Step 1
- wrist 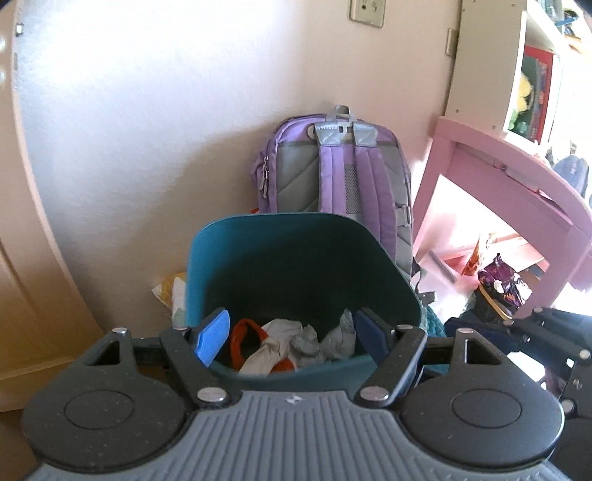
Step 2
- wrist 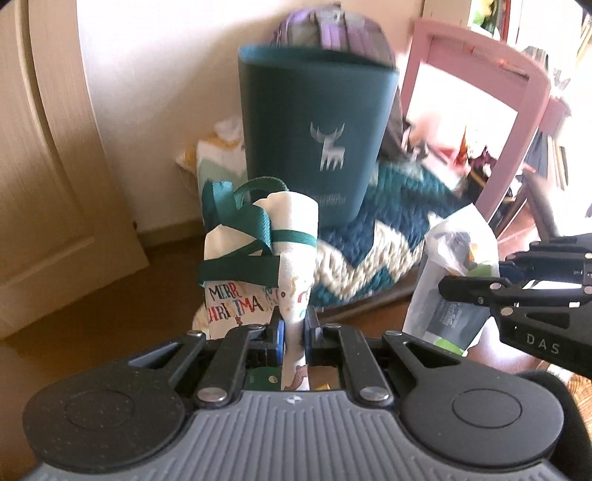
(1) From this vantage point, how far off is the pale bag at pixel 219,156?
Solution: The distance from the camera to the pale bag at pixel 219,156 comes out to 63.5 centimeters.
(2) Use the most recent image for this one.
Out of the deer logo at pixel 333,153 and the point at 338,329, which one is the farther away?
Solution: Of the deer logo at pixel 333,153 and the point at 338,329, the more distant from the viewpoint is the deer logo at pixel 333,153.
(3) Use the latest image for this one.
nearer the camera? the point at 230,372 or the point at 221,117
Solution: Of the two, the point at 230,372 and the point at 221,117, the one nearest the camera is the point at 230,372.
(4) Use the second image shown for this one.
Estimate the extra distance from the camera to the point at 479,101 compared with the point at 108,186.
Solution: Relative to the point at 108,186, the point at 479,101 is further back by 28.1 centimeters.
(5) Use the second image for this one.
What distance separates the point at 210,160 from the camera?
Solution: The z-distance from the camera to the point at 210,160 is 62.3 centimeters.
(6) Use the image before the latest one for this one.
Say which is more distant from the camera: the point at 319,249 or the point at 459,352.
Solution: In terms of distance to the camera, between the point at 319,249 and the point at 459,352 the larger belongs to the point at 319,249.
